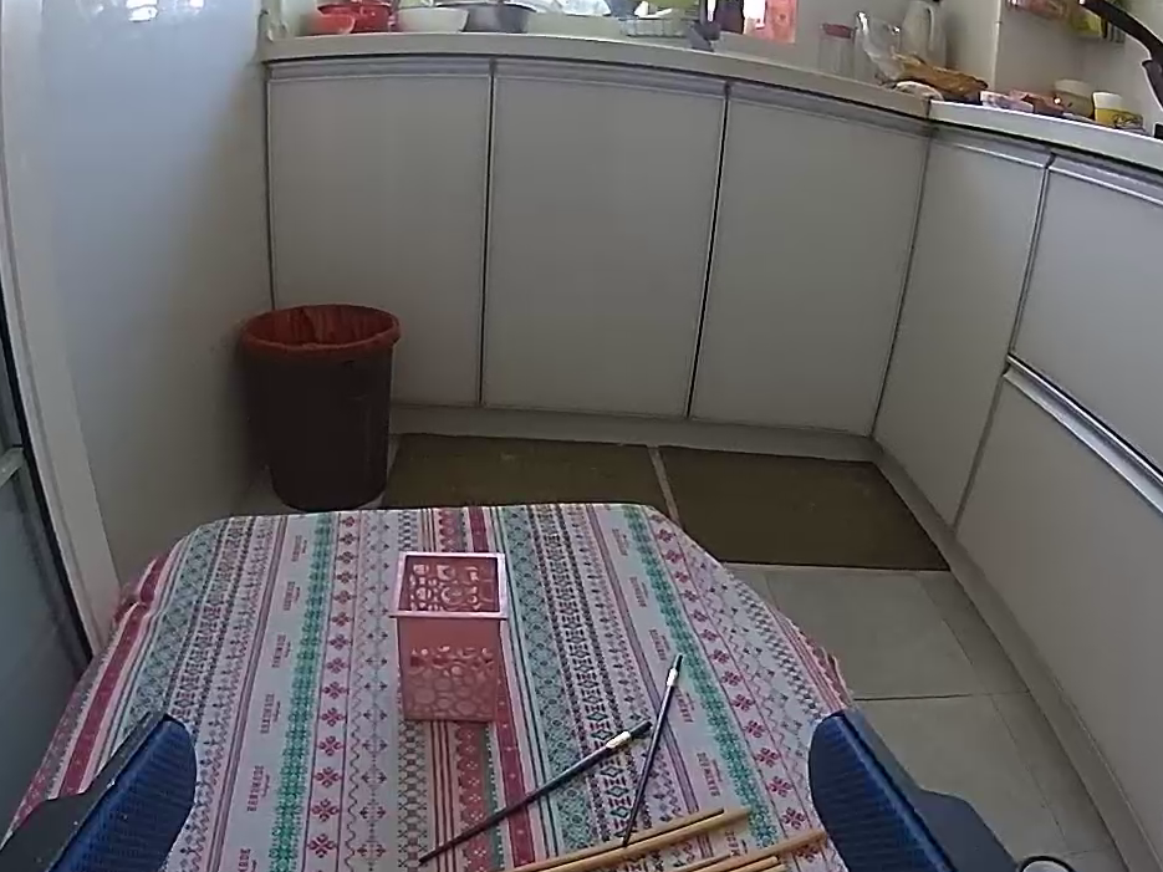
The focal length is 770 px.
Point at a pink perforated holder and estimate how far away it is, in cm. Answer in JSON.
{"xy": [447, 591], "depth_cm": 56.5}
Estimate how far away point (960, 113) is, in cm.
100.5
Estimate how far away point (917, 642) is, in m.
1.035
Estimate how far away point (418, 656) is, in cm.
51.4
